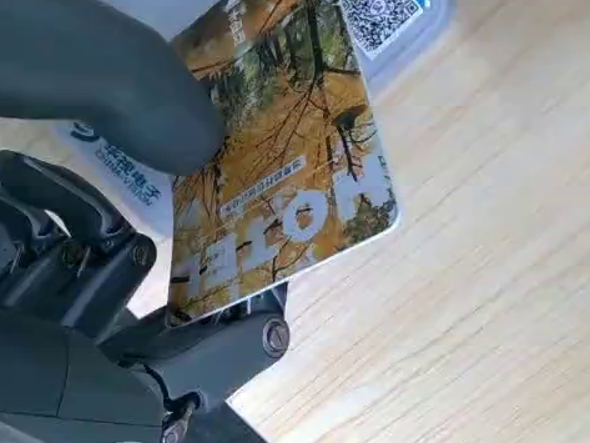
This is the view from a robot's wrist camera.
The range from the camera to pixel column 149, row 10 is 18.1 centimeters.
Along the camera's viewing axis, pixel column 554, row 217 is 23.8 centimeters out.
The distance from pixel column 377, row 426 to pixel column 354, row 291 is 6.8 centimeters.
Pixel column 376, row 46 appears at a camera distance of 17.7 centimeters.
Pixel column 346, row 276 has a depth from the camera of 22.9 centimeters.
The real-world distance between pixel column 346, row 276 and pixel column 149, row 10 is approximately 12.8 centimeters.
